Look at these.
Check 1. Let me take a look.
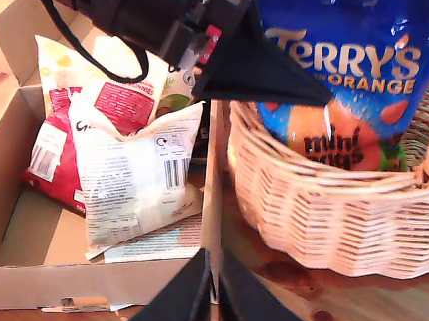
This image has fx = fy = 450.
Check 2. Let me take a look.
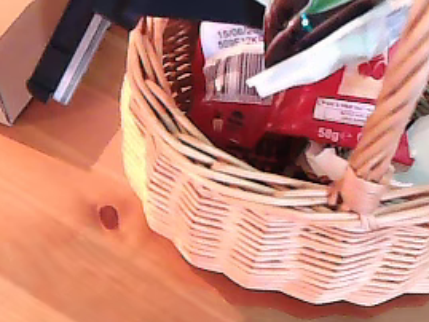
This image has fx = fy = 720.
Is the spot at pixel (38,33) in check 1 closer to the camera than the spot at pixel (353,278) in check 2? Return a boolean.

False

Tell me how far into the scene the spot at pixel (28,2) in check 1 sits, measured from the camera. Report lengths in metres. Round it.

Around 0.51 meters.

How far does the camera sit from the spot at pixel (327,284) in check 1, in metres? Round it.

Around 0.33 meters.

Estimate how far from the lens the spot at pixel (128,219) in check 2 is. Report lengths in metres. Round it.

Around 0.43 meters.

